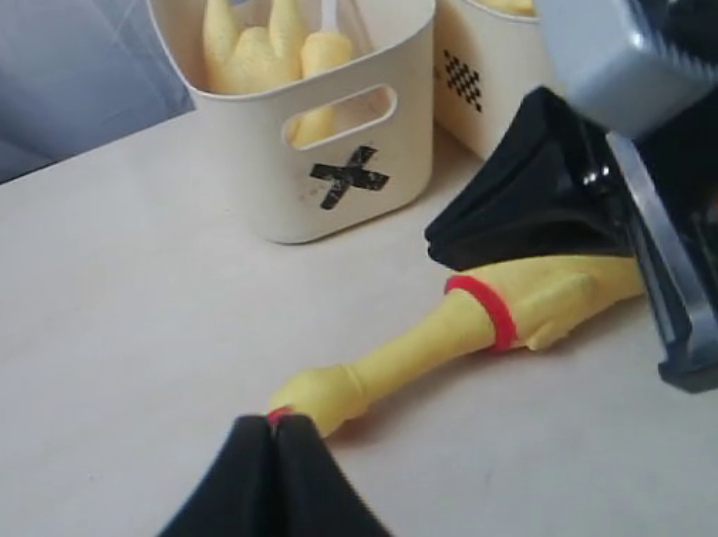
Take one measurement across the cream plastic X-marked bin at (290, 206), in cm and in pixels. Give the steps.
Actual size ≈ 16.3 cm
Edge pixels: (195, 105), (431, 105)
Apparent size = 431 − 195 = 236 px
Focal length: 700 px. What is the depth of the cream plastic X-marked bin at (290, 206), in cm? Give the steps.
Depth = focal length × actual size / apparent size = 700 × 16.3 / 236 = 48.3 cm
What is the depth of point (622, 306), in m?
0.44
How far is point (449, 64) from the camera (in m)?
0.52
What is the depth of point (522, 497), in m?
0.37
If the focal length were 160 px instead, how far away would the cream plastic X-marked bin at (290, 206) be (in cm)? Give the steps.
Depth = focal length × actual size / apparent size = 160 × 16.3 / 236 = 11.1 cm
